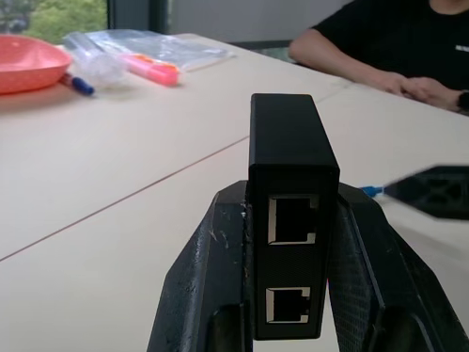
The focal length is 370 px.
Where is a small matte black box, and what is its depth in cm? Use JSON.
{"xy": [294, 171], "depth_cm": 7.8}
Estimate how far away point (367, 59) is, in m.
0.913
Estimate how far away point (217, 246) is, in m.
0.066
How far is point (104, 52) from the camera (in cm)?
48.3
